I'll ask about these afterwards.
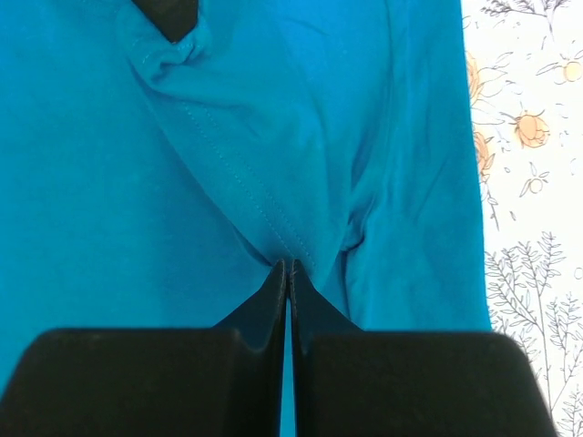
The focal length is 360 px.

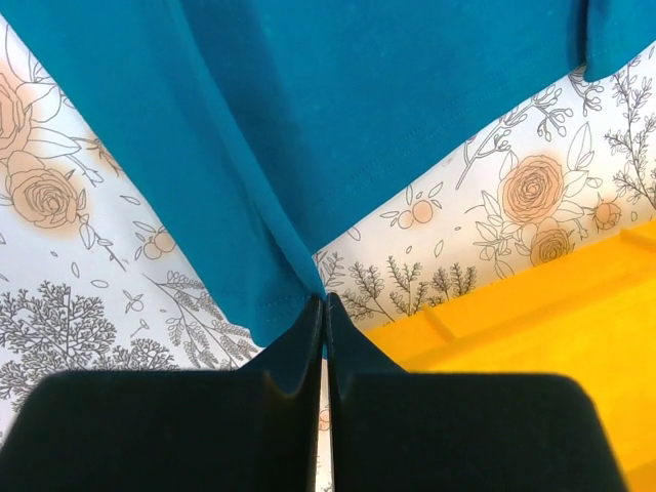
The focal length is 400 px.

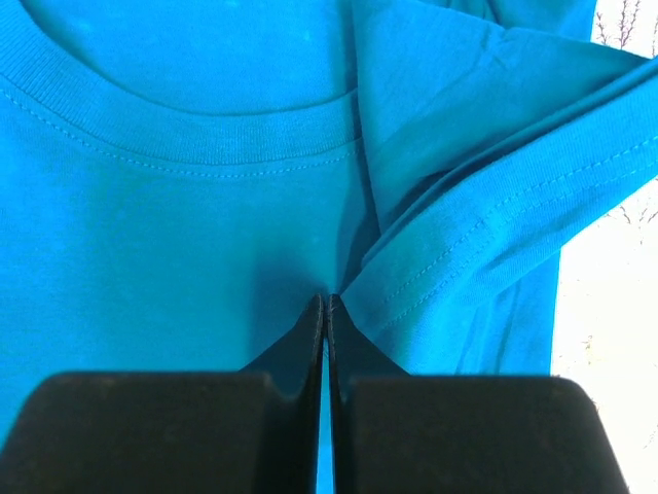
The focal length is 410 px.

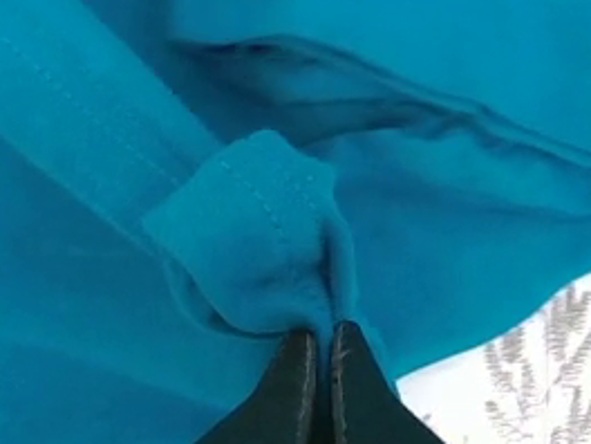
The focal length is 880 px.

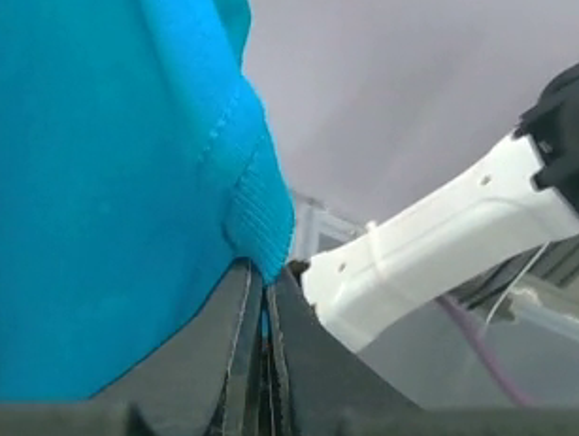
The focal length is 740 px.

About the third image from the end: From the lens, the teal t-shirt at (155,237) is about 13.6 centimeters away.
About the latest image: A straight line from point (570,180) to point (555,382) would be 49.3 centimeters long.
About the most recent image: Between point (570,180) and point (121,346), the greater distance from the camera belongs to point (570,180).
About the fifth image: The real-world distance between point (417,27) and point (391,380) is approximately 34.8 centimeters.
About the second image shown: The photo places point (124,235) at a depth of 18.6 centimeters.
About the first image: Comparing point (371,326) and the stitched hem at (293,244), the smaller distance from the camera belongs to the stitched hem at (293,244).
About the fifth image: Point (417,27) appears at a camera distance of 72.0 centimeters.
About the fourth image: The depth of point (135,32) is 22.1 centimeters.
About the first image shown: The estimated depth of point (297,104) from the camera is 16.8 centimeters.
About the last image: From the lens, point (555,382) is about 85.5 centimeters away.
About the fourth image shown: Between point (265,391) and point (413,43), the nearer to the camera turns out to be point (265,391).
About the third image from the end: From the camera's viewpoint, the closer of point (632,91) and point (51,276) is point (632,91).
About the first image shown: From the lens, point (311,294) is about 10.4 centimeters away.
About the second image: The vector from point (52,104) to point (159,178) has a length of 4.9 centimeters.
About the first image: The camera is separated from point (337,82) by 17.8 centimeters.
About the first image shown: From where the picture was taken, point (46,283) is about 17.8 centimeters away.
